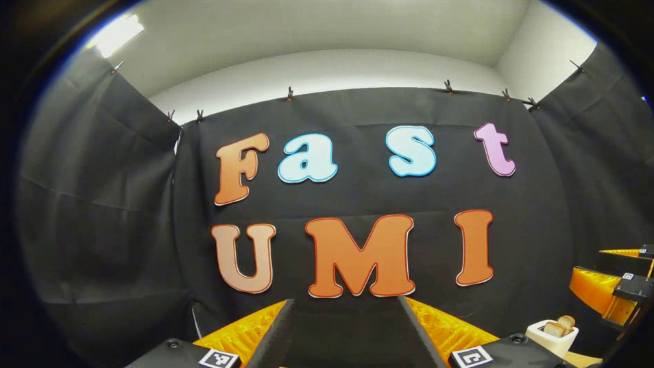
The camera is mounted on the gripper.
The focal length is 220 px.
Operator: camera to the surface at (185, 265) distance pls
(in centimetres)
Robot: 81 cm
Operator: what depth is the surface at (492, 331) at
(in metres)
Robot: 0.38 m
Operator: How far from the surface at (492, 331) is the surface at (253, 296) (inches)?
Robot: 34 in
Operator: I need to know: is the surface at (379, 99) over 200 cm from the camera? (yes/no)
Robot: no
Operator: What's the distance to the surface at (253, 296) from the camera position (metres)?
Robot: 0.69 m
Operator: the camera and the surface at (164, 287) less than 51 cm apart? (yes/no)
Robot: no
